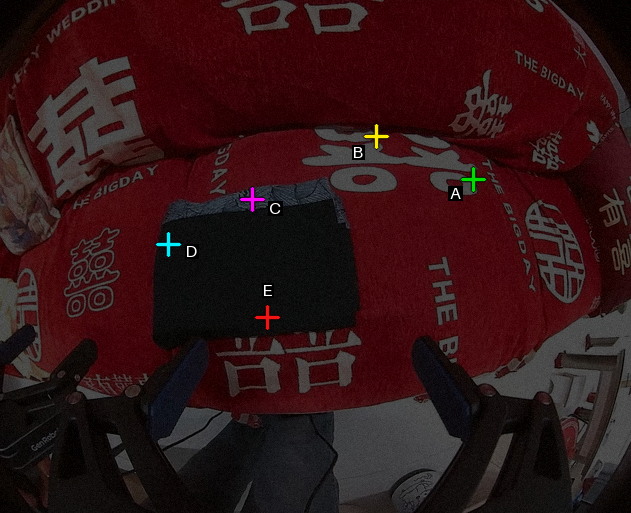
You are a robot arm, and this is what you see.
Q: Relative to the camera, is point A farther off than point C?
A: yes
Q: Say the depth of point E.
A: 27.8 centimetres
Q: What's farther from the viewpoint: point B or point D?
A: point B
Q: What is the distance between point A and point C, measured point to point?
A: 46.2 centimetres
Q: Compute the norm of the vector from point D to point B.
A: 44.7 centimetres
